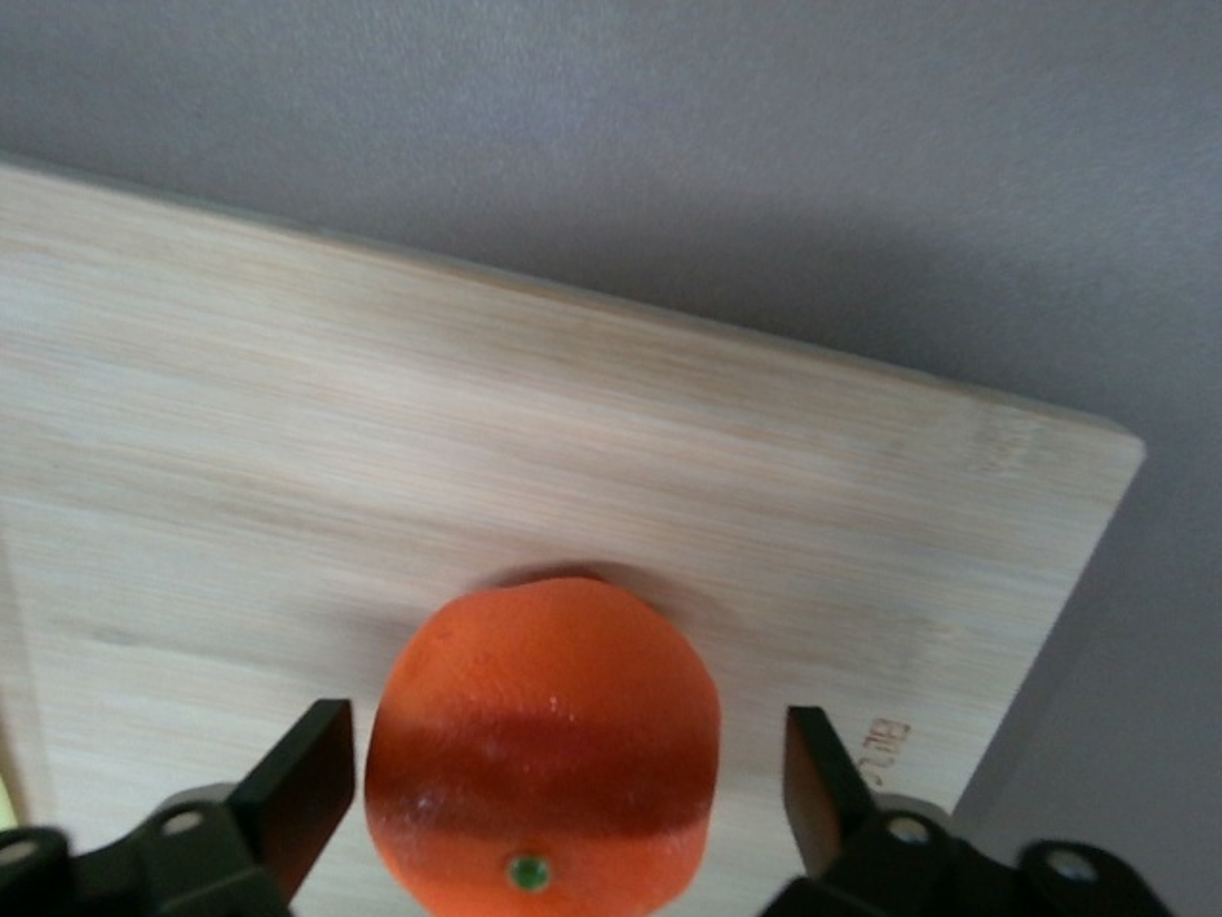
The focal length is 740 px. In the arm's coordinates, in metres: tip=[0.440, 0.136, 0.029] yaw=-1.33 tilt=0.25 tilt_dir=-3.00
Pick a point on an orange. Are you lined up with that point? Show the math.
Orange: at (541, 768)
Going straight down, the gripper lands at: (570, 746)
Gap right in the image: about -0.002 m
Gap up in the image: about 0.022 m, after correcting for the viewing angle (in raw pixels, the point is below the landing spot)
Image right, in the arm's axes = (cos(yaw), sin(yaw)) = (cos(-1.33), sin(-1.33)) = (0.238, -0.971)
Image up, in the arm's axes = (-sin(yaw), cos(yaw)) = (0.971, 0.238)
Move = gap right * image right + gap up * image up = -0.002 * (0.238, -0.971) + 0.022 * (0.971, 0.238) = (0.021, 0.007) m
Goal = tip + move = (0.440, 0.136) + (0.021, 0.007) = (0.461, 0.143) m
Length of the move = sqrt(0.021^2 + 0.007^2) = 0.022 m
Lined up (within 0.02 m)? 0.022 >= 0.02, so no
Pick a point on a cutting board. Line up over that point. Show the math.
Cutting board: at (281, 440)
Going straight down, the gripper lands at: (570, 746)
Gap right in the image: about -0.063 m
Gap up in the image: about 0.066 m
Image right, in the arm's axes = (cos(yaw), sin(yaw)) = (cos(-1.33), sin(-1.33)) = (0.238, -0.971)
Image up, in the arm's axes = (-sin(yaw), cos(yaw)) = (0.971, 0.238)
Move = gap right * image right + gap up * image up = -0.063 * (0.238, -0.971) + 0.066 * (0.971, 0.238) = (0.049, 0.077) m
Goal = tip + move = (0.440, 0.136) + (0.049, 0.077) = (0.489, 0.213) m
Length of the move = sqrt(0.049^2 + 0.077^2) = 0.091 m
Lined up already (within 0.02 m)? 0.091 >= 0.02, so no
